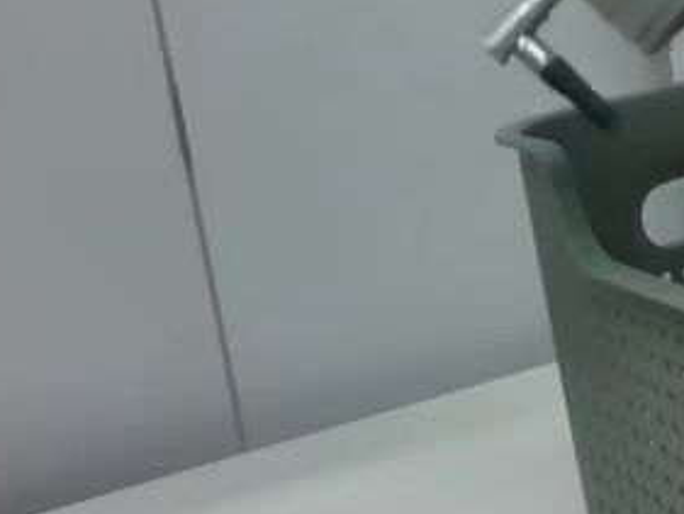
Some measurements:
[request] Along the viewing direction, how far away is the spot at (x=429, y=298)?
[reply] 91.4 centimeters
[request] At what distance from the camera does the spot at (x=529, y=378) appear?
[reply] 88.9 centimeters
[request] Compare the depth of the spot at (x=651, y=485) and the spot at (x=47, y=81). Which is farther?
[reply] the spot at (x=47, y=81)
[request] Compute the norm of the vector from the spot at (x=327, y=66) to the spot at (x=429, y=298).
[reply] 15.9 centimeters
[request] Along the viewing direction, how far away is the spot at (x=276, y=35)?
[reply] 85.4 centimeters
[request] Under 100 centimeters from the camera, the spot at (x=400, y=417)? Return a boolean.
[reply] true
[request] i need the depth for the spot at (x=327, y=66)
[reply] 86.6 centimeters
